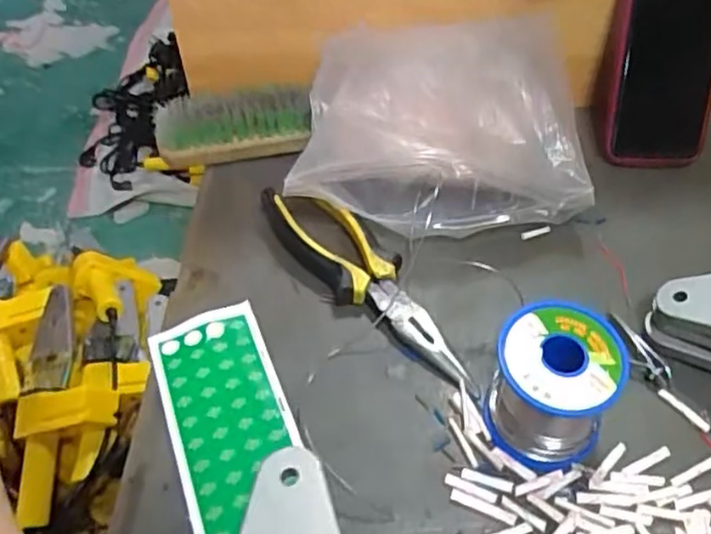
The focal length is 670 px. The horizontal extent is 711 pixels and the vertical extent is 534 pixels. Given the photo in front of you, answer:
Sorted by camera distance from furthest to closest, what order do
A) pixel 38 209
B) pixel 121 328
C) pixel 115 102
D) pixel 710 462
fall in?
pixel 115 102 → pixel 38 209 → pixel 121 328 → pixel 710 462

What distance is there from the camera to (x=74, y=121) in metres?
1.84

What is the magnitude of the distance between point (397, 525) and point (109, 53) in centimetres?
199.4

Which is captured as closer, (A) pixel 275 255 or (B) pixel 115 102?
(A) pixel 275 255

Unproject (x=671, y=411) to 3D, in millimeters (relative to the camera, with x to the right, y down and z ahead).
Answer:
(183, 84, 377)

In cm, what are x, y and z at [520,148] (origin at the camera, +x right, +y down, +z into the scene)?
(11.1, -8.0, 44.1)

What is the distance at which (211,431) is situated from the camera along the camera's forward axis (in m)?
0.38

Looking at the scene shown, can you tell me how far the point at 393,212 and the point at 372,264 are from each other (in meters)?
0.05

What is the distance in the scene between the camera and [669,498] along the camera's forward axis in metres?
0.35

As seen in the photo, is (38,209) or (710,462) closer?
(710,462)

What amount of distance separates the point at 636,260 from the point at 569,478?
17.0 cm

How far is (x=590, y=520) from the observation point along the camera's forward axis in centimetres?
34.0

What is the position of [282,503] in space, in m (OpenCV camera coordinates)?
(-0.031, 0.105, 0.318)

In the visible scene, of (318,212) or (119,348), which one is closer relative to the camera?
(318,212)

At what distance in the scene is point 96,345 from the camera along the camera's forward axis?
975 millimetres

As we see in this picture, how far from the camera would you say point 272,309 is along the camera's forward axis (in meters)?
0.43

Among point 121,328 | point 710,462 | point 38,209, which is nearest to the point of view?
point 710,462

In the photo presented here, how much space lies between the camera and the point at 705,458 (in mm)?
358

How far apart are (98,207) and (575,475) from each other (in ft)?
4.86

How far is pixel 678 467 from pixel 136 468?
0.940ft

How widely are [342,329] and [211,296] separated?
3.37 inches

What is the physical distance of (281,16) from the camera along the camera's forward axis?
0.50 metres

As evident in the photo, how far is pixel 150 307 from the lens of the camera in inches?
41.93
